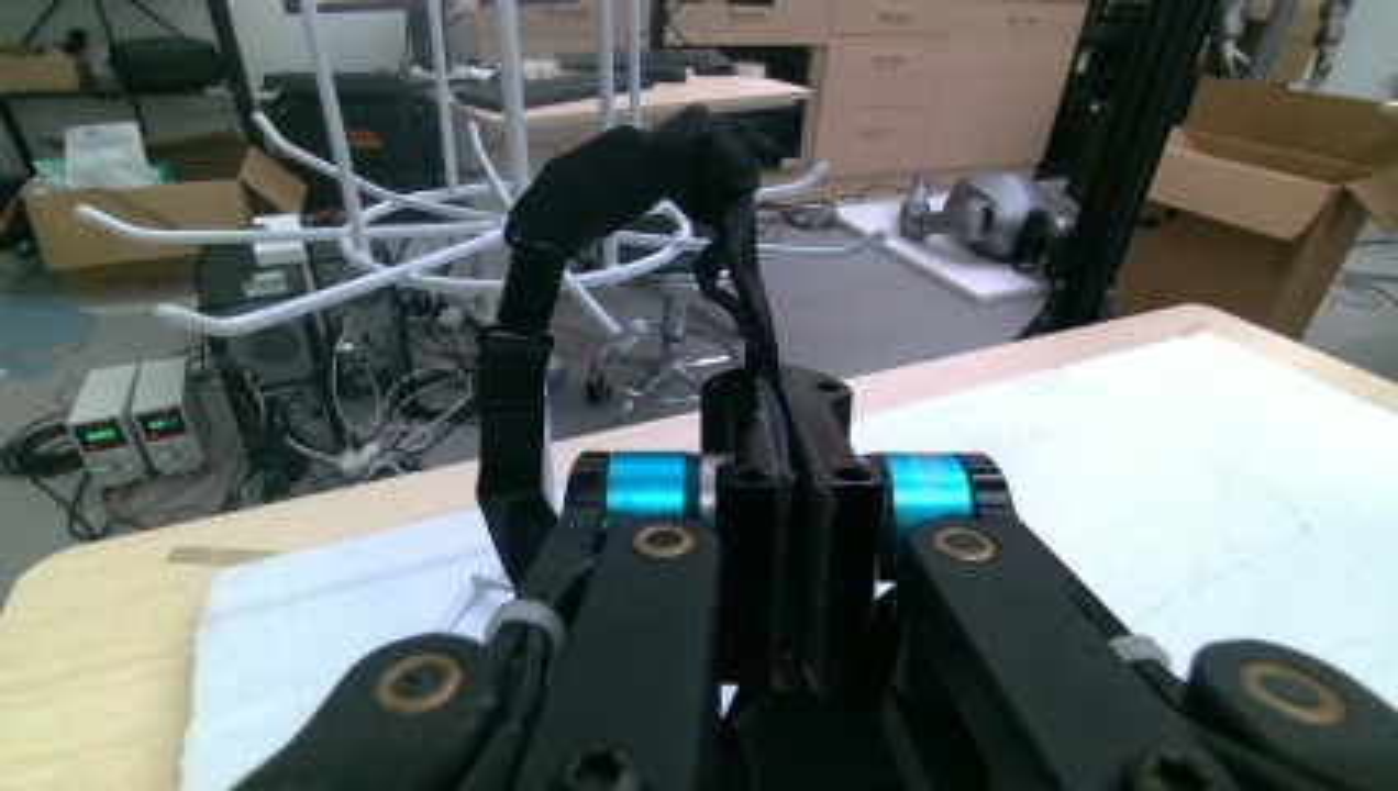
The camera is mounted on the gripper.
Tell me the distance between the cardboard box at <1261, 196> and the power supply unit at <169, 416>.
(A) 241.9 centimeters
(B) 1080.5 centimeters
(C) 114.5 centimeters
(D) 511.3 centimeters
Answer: A
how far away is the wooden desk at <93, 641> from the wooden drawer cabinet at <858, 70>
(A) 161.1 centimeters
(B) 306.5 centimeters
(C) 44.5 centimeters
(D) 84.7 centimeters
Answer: B
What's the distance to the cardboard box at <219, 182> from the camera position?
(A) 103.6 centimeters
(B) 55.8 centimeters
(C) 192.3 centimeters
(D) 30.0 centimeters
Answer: C
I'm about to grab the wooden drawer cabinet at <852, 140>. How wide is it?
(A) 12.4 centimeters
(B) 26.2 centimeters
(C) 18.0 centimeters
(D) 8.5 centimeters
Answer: B
